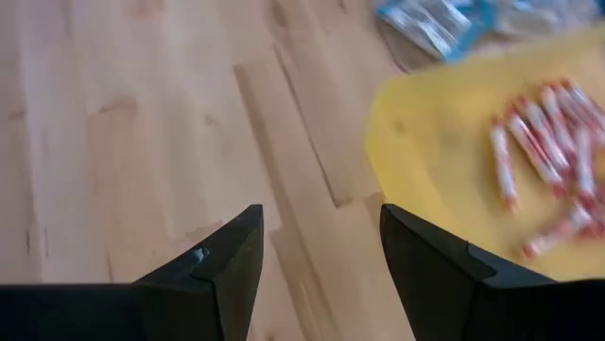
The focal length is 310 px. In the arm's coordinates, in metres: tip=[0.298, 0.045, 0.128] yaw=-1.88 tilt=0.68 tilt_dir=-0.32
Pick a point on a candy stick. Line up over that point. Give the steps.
Candy stick: at (507, 184)
Going straight down, the gripper lands at: (313, 248)
Offset right in the image ≈ 0.163 m
Offset up in the image ≈ 0.052 m
Image right, in the arm's axes = (cos(yaw), sin(yaw)) = (cos(-1.88), sin(-1.88)) = (-0.304, -0.953)
Image up, in the arm's axes = (-sin(yaw), cos(yaw)) = (0.953, -0.304)
Move = offset right × image right + offset up × image up = 0.163 × (-0.304, -0.953) + 0.052 × (0.953, -0.304) = (0.000, -0.171) m
Target = tip + move = (0.298, 0.045) + (0.000, -0.171) = (0.298, -0.126) m
Length of the move = √(0.000² + (-0.171)²) = 0.171 m
Lined up before the move (within 0.02 m)? 0.171 ≥ 0.02, so no
